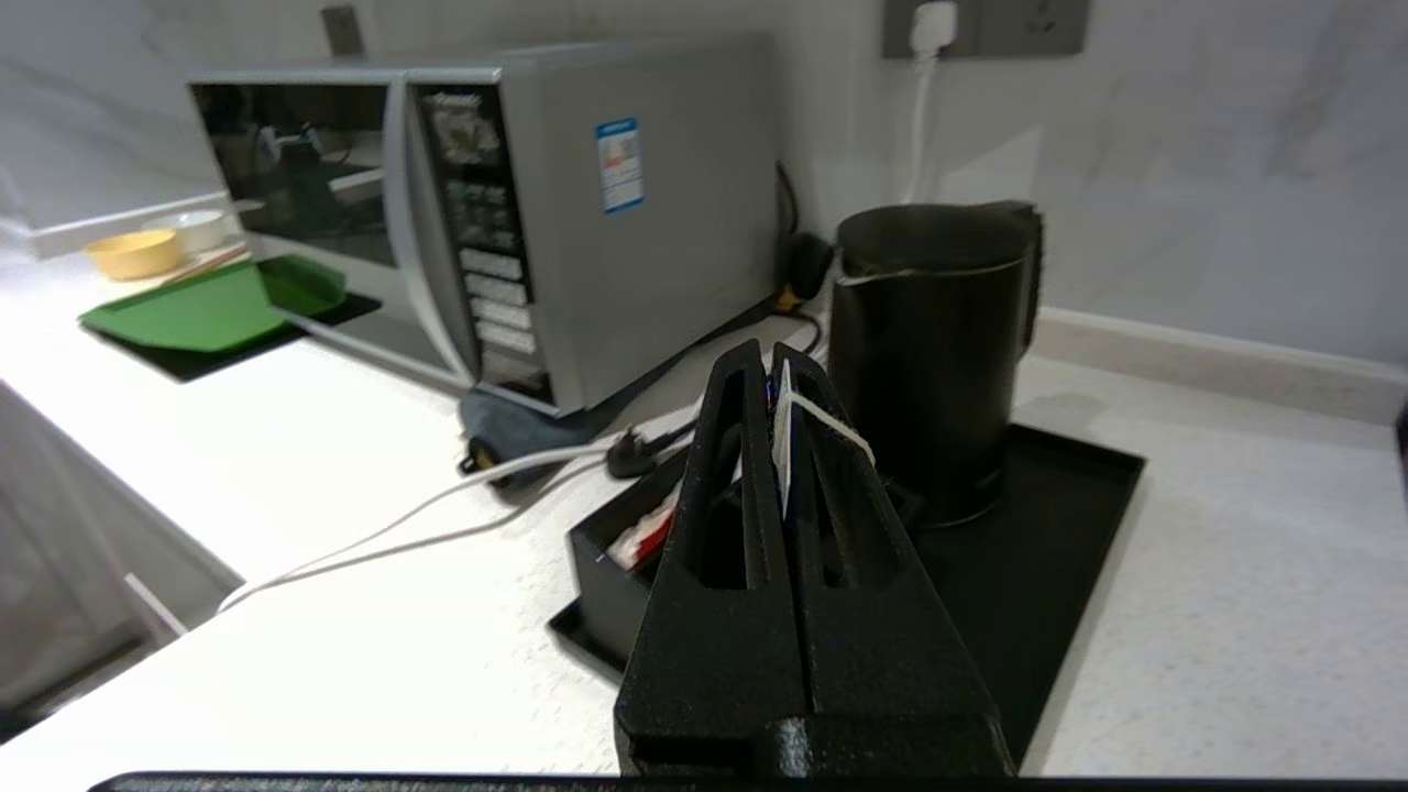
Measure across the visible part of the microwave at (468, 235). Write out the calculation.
True span ≈ 56.0 cm
Endpoints: (252, 250), (775, 214)
Span in the image = √((775 - 252)² + (250 - 214)²) = 524 px
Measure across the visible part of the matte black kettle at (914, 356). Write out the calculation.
True span ≈ 11.3 cm
Endpoints: (829, 350), (1016, 365)
Span in the image = √((1016 - 829)² + (365 - 350)²) = 188 px
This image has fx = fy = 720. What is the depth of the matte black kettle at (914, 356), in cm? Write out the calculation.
Depth = focal length × true span / span in the image = 720 × 11.3 / 188 = 43.3 cm
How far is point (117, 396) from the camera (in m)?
0.726
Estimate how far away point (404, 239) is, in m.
0.545
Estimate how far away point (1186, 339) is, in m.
0.600
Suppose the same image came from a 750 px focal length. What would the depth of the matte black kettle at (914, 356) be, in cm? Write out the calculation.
Depth = focal length × true span / span in the image = 750 × 11.3 / 188 = 45.1 cm
